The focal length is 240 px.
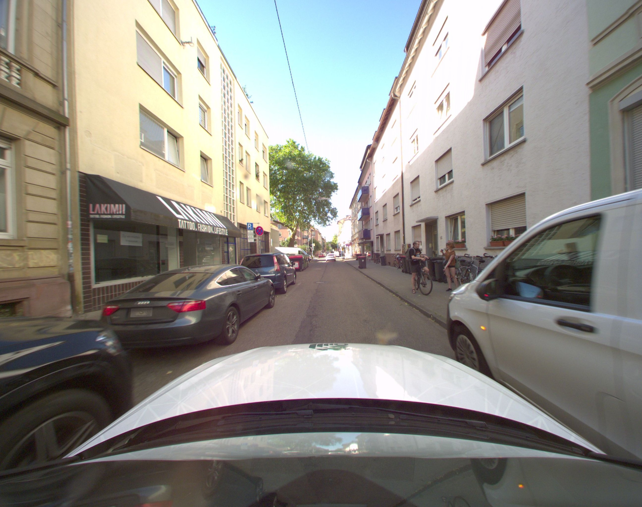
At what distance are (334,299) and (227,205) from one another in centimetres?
1086

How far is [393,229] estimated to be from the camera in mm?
19503

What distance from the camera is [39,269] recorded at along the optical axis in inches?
207

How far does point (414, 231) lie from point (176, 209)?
41.6 feet

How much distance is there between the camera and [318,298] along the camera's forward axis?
8214 mm

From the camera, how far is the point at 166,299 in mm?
3507

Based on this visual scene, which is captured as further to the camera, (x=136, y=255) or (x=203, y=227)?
(x=136, y=255)

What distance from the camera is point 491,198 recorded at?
7608 millimetres

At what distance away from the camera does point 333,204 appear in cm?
4907

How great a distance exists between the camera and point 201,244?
46.2 ft

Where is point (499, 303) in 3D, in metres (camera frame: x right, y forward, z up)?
(1.56, 2.15, -0.45)

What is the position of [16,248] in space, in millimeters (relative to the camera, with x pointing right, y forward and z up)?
(-6327, 4923, 71)

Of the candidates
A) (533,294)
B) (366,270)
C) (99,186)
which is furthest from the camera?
(366,270)

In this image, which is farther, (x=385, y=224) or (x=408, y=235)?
(x=385, y=224)

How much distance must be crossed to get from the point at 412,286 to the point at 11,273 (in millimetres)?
10063

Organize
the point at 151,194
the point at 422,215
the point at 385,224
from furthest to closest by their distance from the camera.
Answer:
the point at 385,224 > the point at 422,215 > the point at 151,194

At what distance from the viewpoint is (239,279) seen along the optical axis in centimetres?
514

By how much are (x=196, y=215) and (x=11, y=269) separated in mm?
5554

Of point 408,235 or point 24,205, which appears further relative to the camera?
point 408,235

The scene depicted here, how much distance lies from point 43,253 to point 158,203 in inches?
126

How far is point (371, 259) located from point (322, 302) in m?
24.5

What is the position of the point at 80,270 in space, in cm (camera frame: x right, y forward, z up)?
(-624, 612, -46)

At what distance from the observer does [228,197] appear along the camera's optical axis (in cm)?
1547
